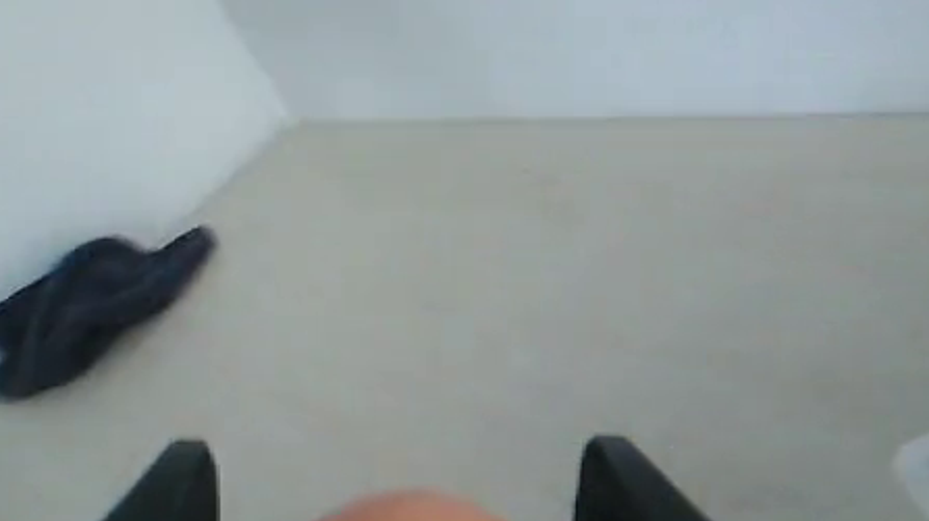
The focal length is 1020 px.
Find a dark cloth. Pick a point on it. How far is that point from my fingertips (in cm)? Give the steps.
Where the fingertips would meet: at (399, 512), depth ≈ 12.0 cm
Dark cloth: at (86, 308), depth ≈ 76.7 cm
Ahead = object depth − fingertip depth = 76.7 − 12.0 = 64.7 cm
Right of the fingertips ≈ -23.7 cm
Down from the fingertips ≈ 1.9 cm
Distance = √(ahead² + right² + down²) = √(64.7² + (-23.7)² + 1.9²) = 68.9 cm
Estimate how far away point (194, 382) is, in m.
0.689
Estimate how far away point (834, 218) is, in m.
0.510
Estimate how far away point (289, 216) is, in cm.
83.6
